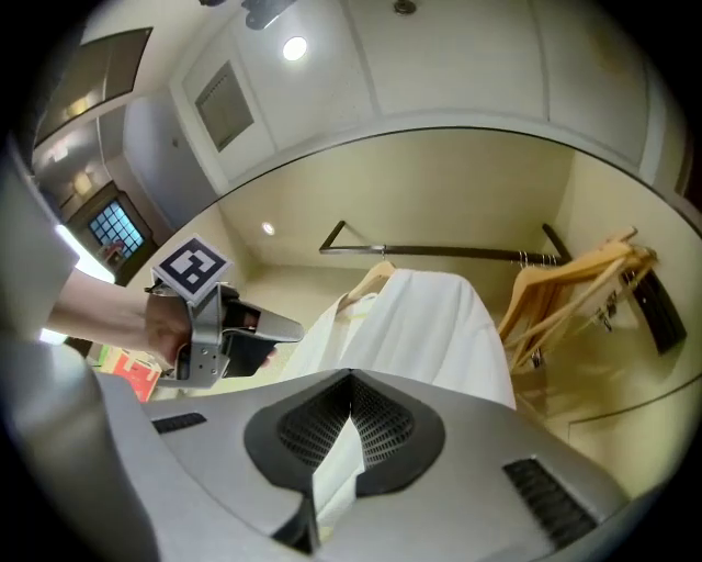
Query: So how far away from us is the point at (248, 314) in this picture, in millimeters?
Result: 165 millimeters.
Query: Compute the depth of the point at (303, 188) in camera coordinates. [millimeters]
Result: 607 millimeters.
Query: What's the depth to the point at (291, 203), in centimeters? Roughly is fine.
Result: 69 centimeters.
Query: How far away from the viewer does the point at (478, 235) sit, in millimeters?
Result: 505 millimeters.
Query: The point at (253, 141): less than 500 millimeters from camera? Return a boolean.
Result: False
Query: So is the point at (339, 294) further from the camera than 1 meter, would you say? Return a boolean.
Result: False
